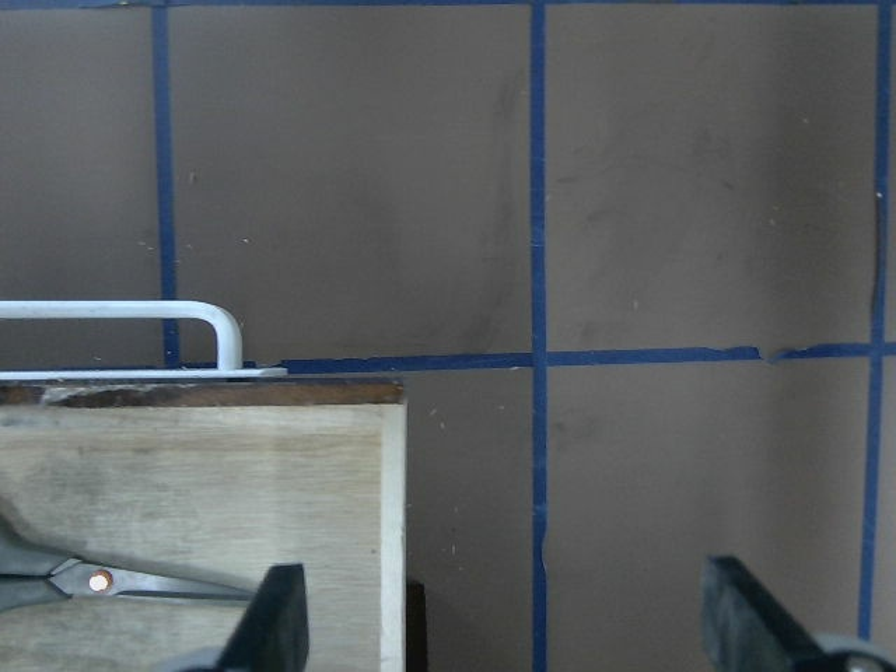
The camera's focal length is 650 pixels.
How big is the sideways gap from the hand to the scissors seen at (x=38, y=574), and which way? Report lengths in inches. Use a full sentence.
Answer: The horizontal offset in the image from the tool tip to the scissors seen at (x=38, y=574) is 8.3 in left.
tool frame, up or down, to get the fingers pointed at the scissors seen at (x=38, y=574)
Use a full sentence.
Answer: For pointing at the scissors seen at (x=38, y=574), the required vertical shift in the end effector's frame is down.
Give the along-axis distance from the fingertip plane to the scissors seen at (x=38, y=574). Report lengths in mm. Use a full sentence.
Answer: Along where the gripper points, the separation between its tips and the scissors seen at (x=38, y=574) is 140 mm.
